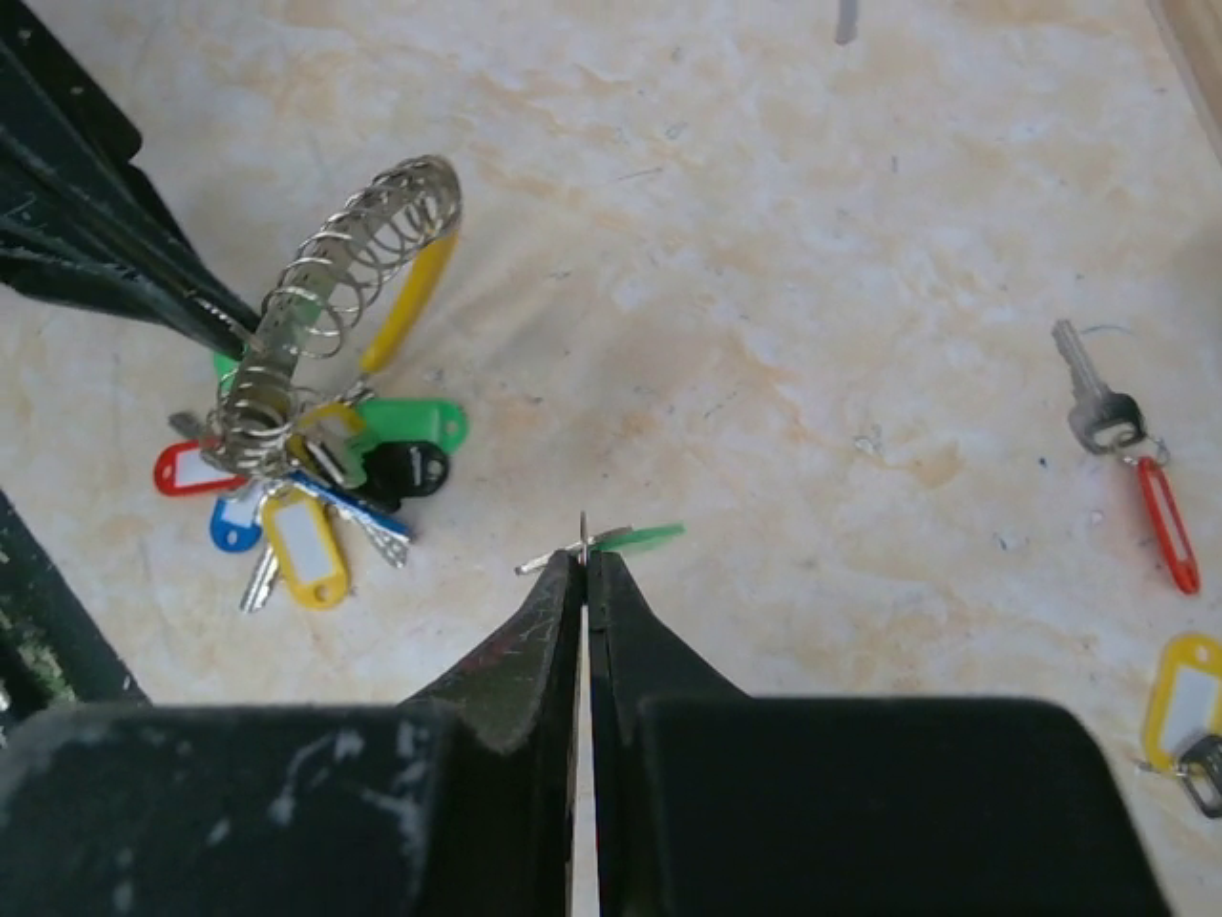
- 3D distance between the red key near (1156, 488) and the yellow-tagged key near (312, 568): 307 mm
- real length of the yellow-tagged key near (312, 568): 47 mm
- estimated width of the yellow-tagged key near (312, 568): 22 mm
